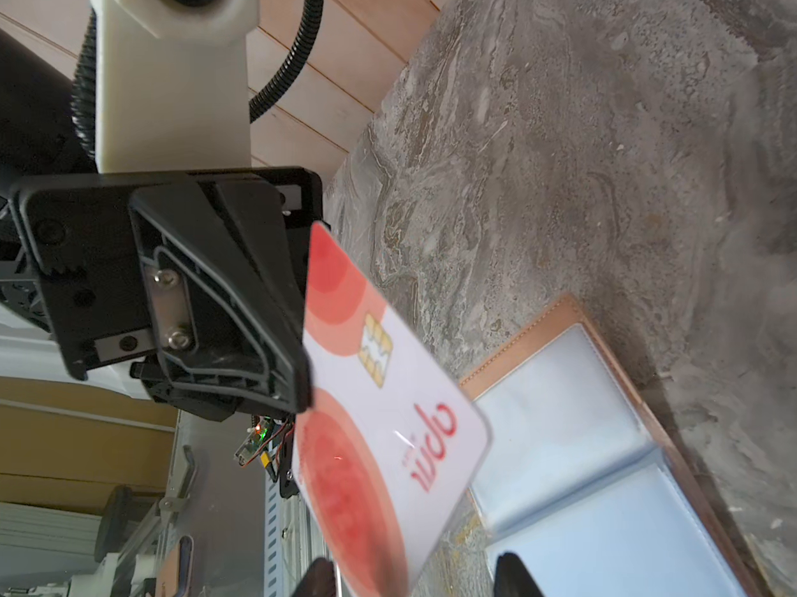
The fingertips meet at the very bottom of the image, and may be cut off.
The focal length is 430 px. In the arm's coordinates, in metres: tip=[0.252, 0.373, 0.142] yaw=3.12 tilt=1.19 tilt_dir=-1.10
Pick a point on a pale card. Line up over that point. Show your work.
Pale card: pixel (389, 423)
Going straight down, the gripper lands at: (406, 579)
Gap right in the picture ≈ 0.022 m (measured parallel to the ground, though from here the point appears left of the landing spot)
Gap up in the picture ≈ 0.023 m
Picture right, in the arm's axes = (cos(yaw), sin(yaw)) = (cos(3.12), sin(3.12)) = (-1.000, 0.022)
Picture up, in the arm's axes = (-sin(yaw), cos(yaw)) = (-0.022, -1.000)
Move = gap right × picture right + gap up × picture up = 0.022 × (-1.000, 0.022) + 0.023 × (-0.022, -1.000) = (-0.023, -0.023) m
New position = tip + move = (0.252, 0.373) + (-0.023, -0.023) = (0.229, 0.350) m
Distance to move = √((-0.023)² + (-0.023)²) = 0.033 m
Lined up before moving (within 0.02 m)? 0.033 ≥ 0.02, so no
